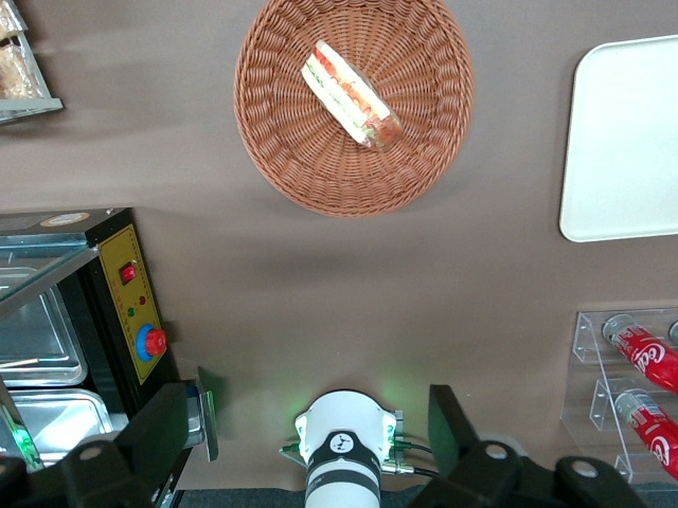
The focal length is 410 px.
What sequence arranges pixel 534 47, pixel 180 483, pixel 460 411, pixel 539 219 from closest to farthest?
pixel 460 411 < pixel 534 47 < pixel 539 219 < pixel 180 483

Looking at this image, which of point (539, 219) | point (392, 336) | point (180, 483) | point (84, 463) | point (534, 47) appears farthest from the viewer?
point (180, 483)

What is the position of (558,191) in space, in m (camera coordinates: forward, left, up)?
(0.589, -0.313, 0.099)

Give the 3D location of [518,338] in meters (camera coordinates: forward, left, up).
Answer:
(0.692, -0.298, -0.133)

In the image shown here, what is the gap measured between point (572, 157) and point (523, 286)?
0.675 feet

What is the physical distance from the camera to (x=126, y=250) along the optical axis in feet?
1.97

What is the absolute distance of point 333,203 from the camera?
1.842ft

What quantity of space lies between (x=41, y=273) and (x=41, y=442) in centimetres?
40.8

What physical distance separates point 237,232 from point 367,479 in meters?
0.41

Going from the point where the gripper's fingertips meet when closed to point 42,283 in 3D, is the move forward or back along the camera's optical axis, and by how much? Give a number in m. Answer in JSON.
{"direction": "forward", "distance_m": 0.277}

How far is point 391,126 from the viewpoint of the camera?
0.46 m

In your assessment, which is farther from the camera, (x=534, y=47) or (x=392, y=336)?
(x=392, y=336)

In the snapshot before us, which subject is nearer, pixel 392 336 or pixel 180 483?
pixel 392 336

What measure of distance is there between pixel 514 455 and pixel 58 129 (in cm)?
69.8

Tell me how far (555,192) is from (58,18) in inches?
27.89

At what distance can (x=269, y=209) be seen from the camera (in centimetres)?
61.8

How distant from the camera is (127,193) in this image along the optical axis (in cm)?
61.7

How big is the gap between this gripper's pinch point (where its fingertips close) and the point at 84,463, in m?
0.08

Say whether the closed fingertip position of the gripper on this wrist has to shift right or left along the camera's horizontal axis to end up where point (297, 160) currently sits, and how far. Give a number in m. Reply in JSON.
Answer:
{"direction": "left", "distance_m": 0.050}

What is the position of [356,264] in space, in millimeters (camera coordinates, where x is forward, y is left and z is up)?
(649, -23, -7)

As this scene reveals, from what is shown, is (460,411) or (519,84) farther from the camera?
(519,84)

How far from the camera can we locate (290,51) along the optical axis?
51.7 centimetres

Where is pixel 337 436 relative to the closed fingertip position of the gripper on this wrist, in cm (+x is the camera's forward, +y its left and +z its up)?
(48.3, -0.5, -22.7)

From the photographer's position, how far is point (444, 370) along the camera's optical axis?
0.72 metres

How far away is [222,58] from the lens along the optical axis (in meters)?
0.54

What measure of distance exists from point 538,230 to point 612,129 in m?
0.16

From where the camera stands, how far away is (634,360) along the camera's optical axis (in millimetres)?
593
